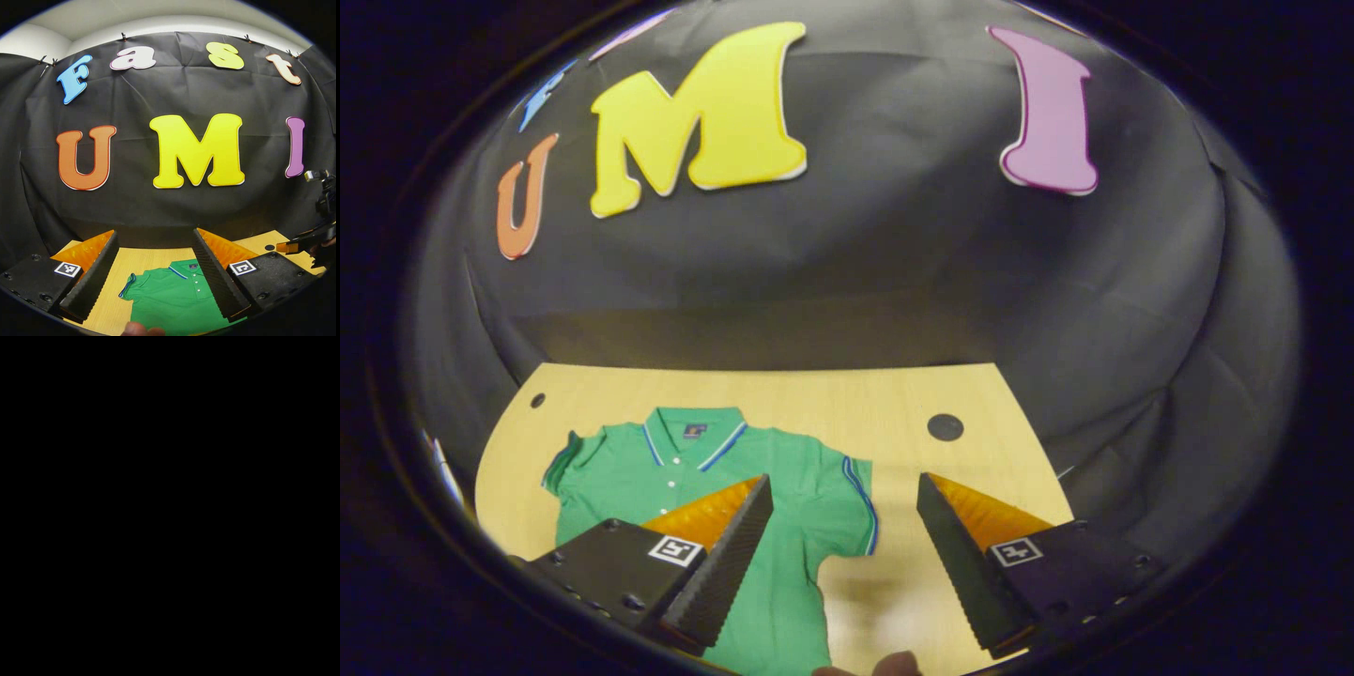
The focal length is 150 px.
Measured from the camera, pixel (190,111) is 20 inches away.
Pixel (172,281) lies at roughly 15 inches from the camera.
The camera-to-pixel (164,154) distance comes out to 20 inches.
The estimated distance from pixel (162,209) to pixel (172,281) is 13 inches.
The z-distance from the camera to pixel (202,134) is 20 inches.
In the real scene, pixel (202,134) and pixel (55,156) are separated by 24 inches, point to point.
